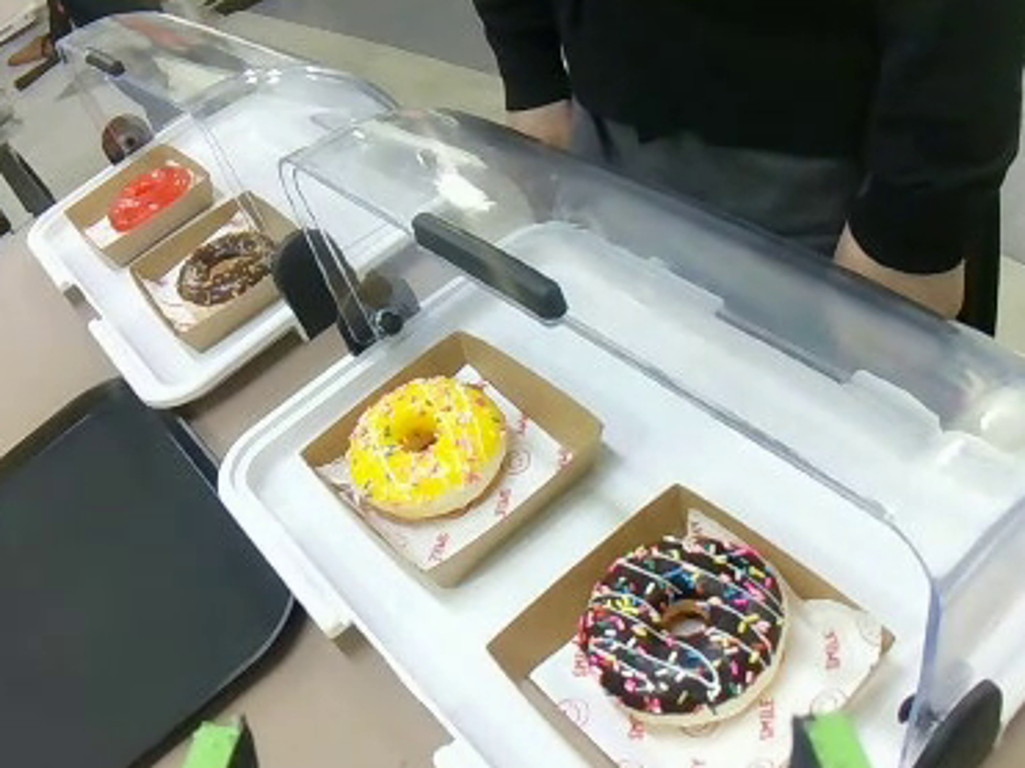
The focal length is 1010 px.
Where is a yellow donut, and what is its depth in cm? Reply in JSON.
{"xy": [432, 446], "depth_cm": 56.2}
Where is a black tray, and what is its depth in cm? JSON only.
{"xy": [87, 598], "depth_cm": 66.8}
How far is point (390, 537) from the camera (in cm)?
55.0
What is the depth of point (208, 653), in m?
0.590
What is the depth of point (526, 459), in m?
0.543
